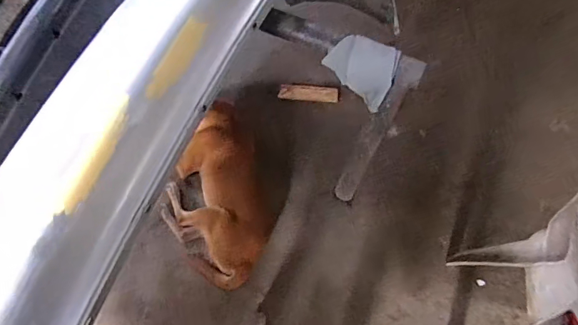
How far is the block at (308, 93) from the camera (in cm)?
144.1
